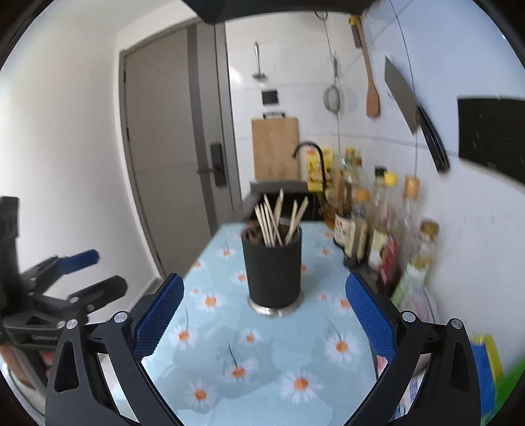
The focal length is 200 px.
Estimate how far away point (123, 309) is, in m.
1.233
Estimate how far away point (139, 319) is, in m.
0.065
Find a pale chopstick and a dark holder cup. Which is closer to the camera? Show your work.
Pale chopstick: pixel (272, 235), depth ~ 37.9 cm
Dark holder cup: pixel (272, 268), depth ~ 31.9 cm
Comparison: 31.9 < 37.9
Closer: dark holder cup
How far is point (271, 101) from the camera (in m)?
0.988
